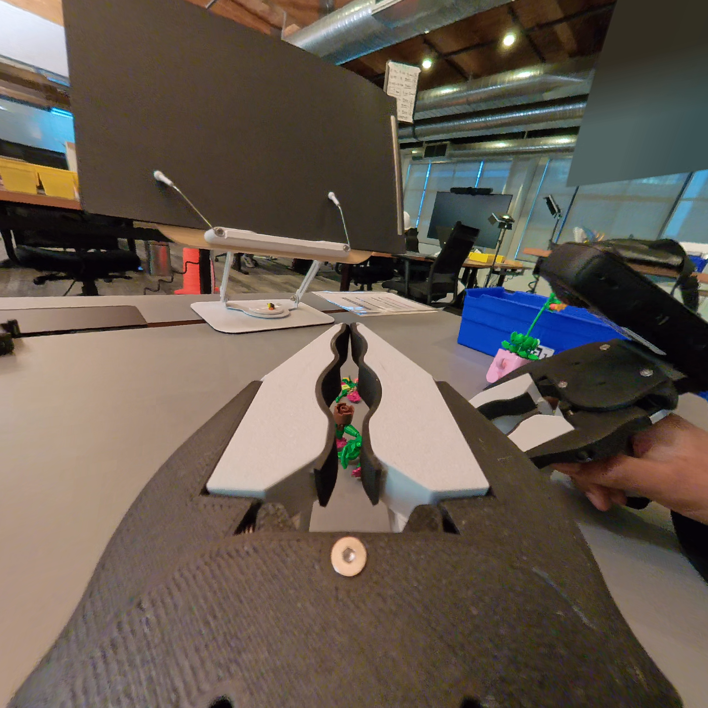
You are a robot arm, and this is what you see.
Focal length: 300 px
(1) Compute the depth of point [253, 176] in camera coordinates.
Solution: The range from the camera to point [253, 176] is 41.5 cm.
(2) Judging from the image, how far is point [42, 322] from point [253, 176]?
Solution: Taking depth into account, point [42, 322] and point [253, 176] are 33.4 cm apart.
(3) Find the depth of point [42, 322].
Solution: The camera sees point [42, 322] at a depth of 38.0 cm.
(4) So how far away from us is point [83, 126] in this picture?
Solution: Seen from the camera, point [83, 126] lies at a depth of 32.5 cm.
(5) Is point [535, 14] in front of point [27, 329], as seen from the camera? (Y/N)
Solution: N
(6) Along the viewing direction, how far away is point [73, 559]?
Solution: From the viewpoint of this photo, point [73, 559] is 14.7 cm away.
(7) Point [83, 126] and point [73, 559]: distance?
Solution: The real-world distance between point [83, 126] and point [73, 559] is approximately 42.3 cm.
